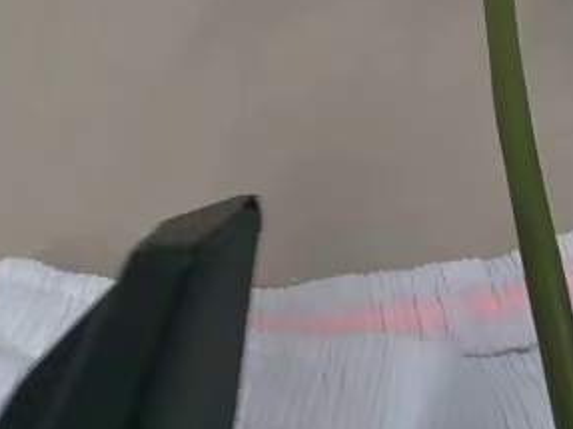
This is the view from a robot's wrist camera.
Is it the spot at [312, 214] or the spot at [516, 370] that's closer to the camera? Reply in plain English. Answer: In the comparison between the spot at [312, 214] and the spot at [516, 370], the closer to the camera is the spot at [516, 370].
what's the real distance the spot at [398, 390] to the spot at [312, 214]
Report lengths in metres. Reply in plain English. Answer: The Euclidean distance from the spot at [398, 390] to the spot at [312, 214] measures 0.07 m.
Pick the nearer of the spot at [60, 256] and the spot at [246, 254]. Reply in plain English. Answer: In this photo, of the spot at [60, 256] and the spot at [246, 254], the one closer to the camera is the spot at [246, 254].
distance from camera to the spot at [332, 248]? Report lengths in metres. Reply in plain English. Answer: Seen from the camera, the spot at [332, 248] lies at a depth of 0.23 m.
